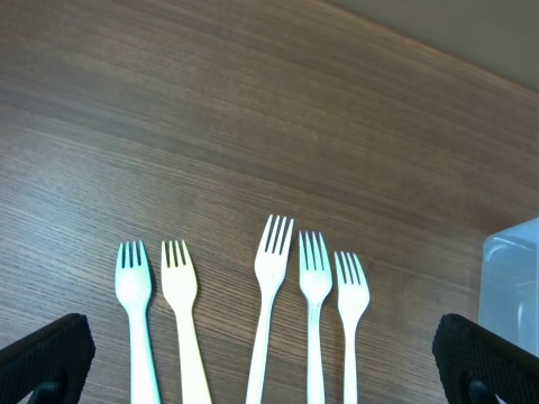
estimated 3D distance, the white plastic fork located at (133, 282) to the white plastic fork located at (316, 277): 14.4cm
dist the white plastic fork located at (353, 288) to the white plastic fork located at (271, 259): 7.2cm
